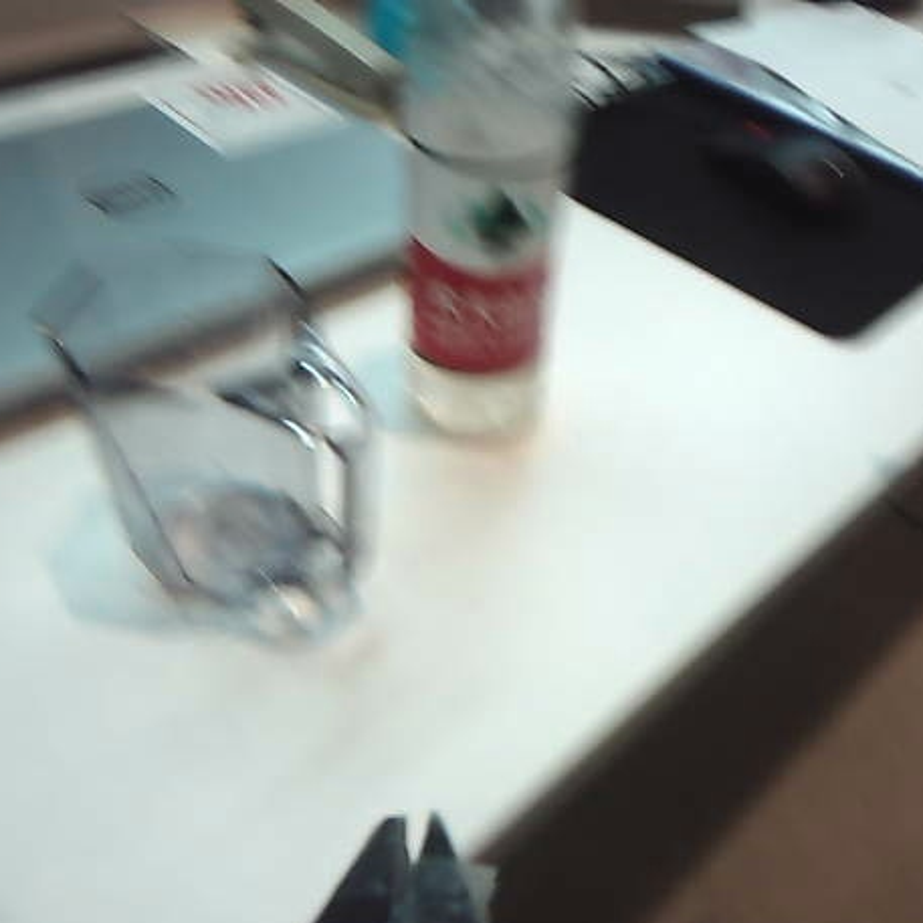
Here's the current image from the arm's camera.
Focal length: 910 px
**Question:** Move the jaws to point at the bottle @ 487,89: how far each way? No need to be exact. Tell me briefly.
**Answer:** 0cm right and 5cm up, roughly.

